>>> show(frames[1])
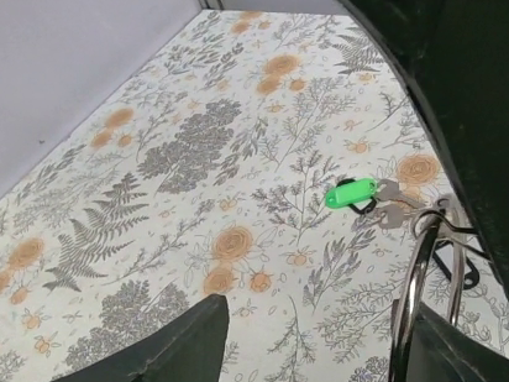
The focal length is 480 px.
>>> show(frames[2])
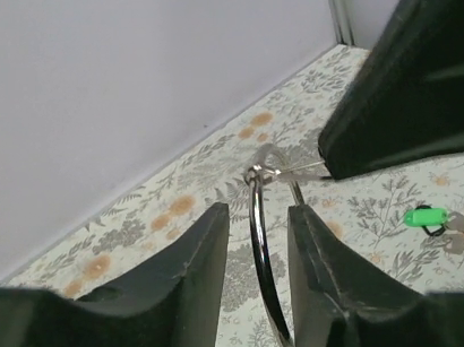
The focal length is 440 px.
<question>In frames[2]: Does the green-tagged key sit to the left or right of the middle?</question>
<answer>Right</answer>
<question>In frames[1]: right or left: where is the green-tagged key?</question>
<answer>Right</answer>
